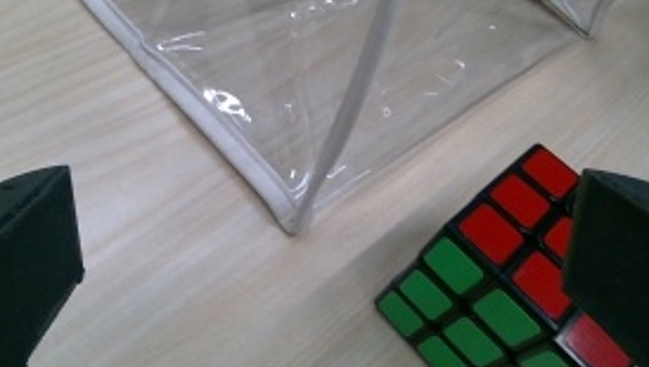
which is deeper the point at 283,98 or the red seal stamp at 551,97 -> This image doesn't seem to have a red seal stamp in it.
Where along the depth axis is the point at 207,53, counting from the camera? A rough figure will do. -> The camera is 24 cm from the point at 207,53.
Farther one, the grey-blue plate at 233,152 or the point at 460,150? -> This photo doesn't show any grey-blue plate.
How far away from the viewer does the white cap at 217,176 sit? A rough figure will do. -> I don't see any white cap in this image.
